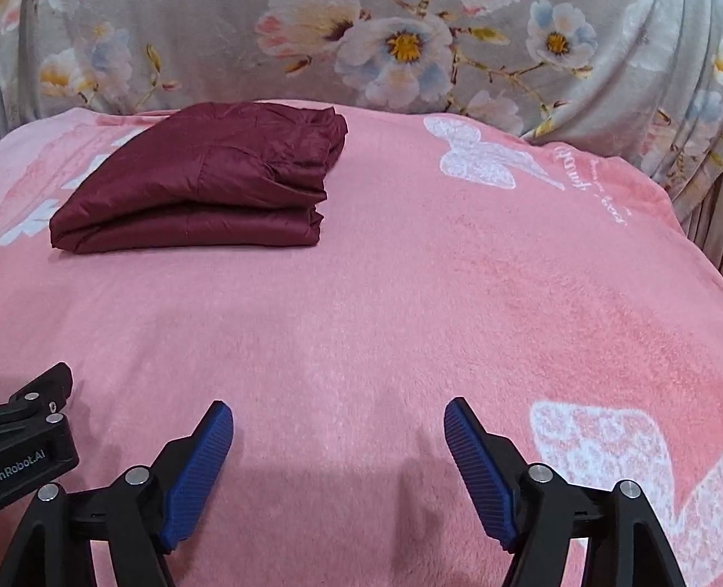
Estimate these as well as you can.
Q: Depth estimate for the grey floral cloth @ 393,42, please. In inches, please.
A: 19.1 inches
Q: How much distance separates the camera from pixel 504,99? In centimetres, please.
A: 55.9 centimetres
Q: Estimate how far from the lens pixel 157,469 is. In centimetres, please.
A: 6.9 centimetres
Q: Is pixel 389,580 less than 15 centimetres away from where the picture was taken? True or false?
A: True
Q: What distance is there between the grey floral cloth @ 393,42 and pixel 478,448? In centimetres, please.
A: 63.3 centimetres
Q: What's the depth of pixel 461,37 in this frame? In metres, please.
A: 0.469 metres
